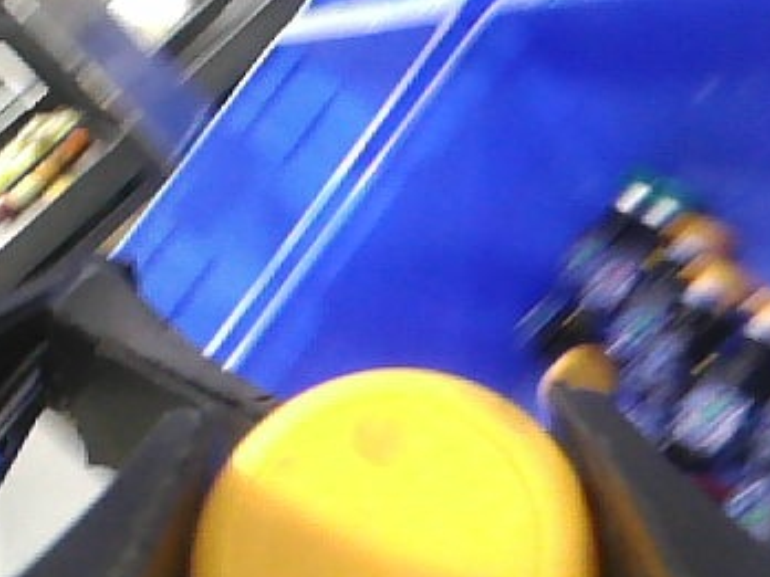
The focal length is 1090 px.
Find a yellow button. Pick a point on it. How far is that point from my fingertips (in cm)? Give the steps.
Where the fingertips would meet: pixel (392, 483), depth: about 11.7 cm
Yellow button: pixel (394, 575), depth: about 9.2 cm
Forward = object depth - fingertip depth = 9.2 - 11.7 = -2.5 cm
Right of the fingertips: about 0.0 cm
Down from the fingertips: about 0.1 cm
Total distance = sqrt(forward^2 + right^2 + down^2) = sqrt((-2.5)^2 + 0.0^2 + 0.1^2) = 2.5 cm
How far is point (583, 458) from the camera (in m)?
0.10
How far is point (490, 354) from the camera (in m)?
0.66
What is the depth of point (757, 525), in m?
0.44
